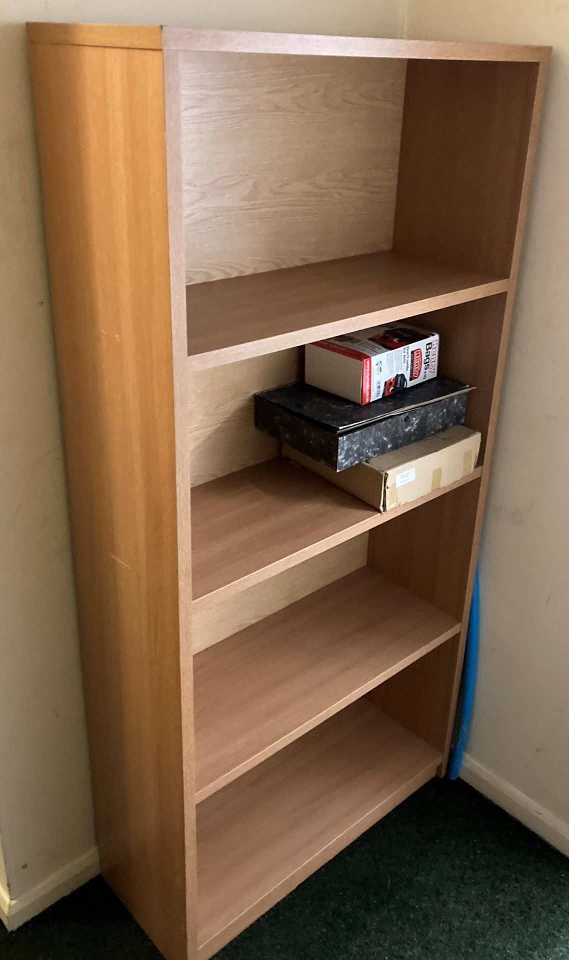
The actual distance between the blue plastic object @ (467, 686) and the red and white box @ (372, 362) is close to 86 cm.
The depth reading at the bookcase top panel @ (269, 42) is 167 cm.
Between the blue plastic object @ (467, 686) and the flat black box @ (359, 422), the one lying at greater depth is the blue plastic object.
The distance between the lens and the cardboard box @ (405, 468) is 218 cm.
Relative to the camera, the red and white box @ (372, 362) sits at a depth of 215 cm.
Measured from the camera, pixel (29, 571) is 210 cm away.
